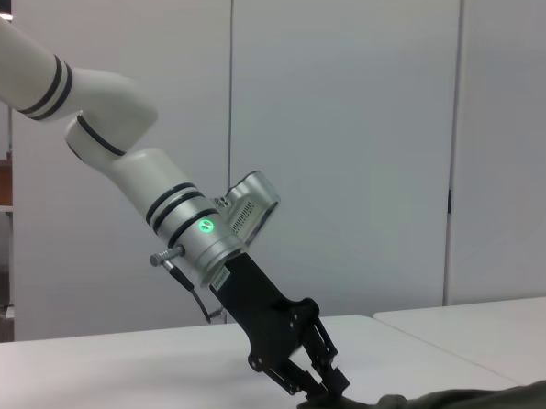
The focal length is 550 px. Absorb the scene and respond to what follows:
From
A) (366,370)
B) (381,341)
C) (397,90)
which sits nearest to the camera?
(366,370)

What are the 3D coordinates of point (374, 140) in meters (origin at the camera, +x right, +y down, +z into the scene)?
(0.185, -0.116, 1.010)

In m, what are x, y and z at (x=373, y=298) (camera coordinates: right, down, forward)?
(0.189, 0.176, 1.033)

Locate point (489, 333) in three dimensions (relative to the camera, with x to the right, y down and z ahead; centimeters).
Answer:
(33.0, 19.6, 84.3)

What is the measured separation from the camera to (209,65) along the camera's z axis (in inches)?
40.20

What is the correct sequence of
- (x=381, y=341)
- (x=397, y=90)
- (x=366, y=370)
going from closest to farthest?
(x=366, y=370) < (x=381, y=341) < (x=397, y=90)

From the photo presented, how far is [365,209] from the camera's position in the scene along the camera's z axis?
1.020 m

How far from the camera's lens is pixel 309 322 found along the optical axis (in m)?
0.516

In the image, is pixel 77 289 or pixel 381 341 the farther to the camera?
pixel 77 289

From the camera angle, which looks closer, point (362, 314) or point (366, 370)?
point (366, 370)

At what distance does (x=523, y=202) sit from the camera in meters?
1.064

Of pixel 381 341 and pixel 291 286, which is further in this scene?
pixel 291 286

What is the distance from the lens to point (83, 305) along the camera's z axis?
3.461 ft

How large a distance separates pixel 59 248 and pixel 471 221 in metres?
0.769

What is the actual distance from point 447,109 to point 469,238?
245mm

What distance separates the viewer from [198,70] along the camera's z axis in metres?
1.022

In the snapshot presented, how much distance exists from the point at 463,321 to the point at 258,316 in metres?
0.529

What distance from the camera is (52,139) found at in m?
1.027

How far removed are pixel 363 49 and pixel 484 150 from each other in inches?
11.42

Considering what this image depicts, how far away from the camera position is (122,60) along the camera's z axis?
1.011 metres

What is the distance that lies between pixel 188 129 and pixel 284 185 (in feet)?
0.676

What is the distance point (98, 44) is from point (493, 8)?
2.318ft

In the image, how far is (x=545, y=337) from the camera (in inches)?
32.50
